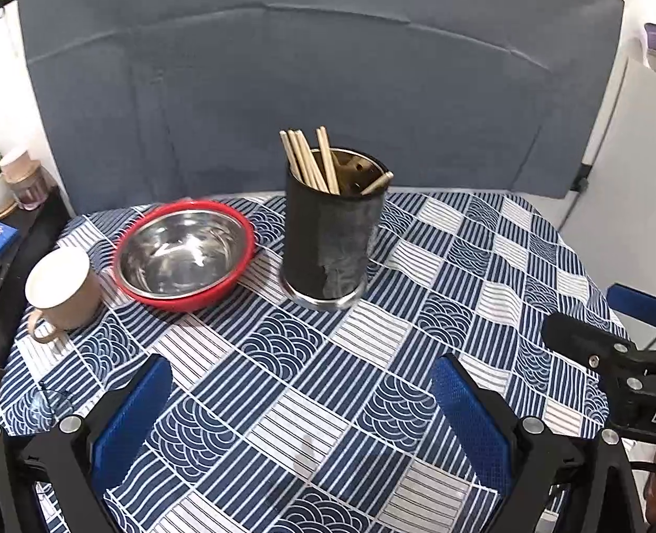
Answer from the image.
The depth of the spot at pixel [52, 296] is 0.267 m.
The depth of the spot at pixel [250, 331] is 0.357 m.
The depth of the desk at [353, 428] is 0.292 m.
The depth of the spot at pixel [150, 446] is 0.244 m.
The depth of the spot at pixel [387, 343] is 0.368 m.
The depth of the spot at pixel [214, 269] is 0.390 m.
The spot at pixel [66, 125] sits 0.345 m from the camera.
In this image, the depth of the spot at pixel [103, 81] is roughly 0.322 m.
